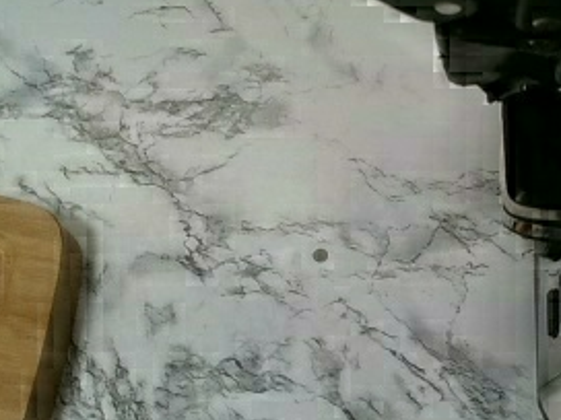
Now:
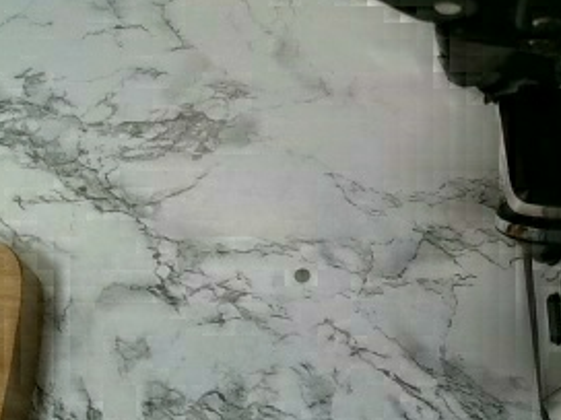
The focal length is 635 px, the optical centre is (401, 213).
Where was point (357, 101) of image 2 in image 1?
[385, 89]
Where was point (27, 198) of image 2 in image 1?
[72, 169]
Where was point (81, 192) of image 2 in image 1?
[121, 165]
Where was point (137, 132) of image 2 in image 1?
[175, 111]
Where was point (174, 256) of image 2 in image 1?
[203, 230]
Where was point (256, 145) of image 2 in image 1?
[286, 127]
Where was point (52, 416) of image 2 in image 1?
[84, 371]
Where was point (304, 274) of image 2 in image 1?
[322, 254]
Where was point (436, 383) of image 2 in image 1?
[440, 366]
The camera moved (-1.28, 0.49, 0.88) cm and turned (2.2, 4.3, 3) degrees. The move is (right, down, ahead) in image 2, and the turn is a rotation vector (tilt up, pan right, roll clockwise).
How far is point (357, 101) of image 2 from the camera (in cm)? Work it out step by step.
Same point in image 1: (385, 89)
Lens distortion: small
With the camera's turn undone = (385, 89) rotated by (-2.2, -4.3, -3) degrees = (332, 116)
Shift in x = 332 - 357 = -25 px
Pixels from centre = 332 - 401 = -69 px
Depth = (focal length × move right - pixels from centre × move ahead) / shift = (635 × (-1.28) - (-69) × 0.88) / (-25) = (-812.8 - (-60.72)) / (-25) = -752.08 / (-25) = 30.1 cm
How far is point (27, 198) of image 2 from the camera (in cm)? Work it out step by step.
Same point in image 1: (72, 169)
Lens distortion: small
With the camera's turn undone = (72, 169) rotated by (-2.2, -4.3, -3) degrees = (8, 211)
Shift in x = 8 - 27 = -19 px
Pixels from centre = 8 - 401 = -393 px
Depth = (focal length × move right - pixels from centre × move ahead) / shift = (635 × (-1.28) - (-393) × 0.88) / (-19) = (-812.8 - (-345.84)) / (-19) = -466.96 / (-19) = 24.6 cm
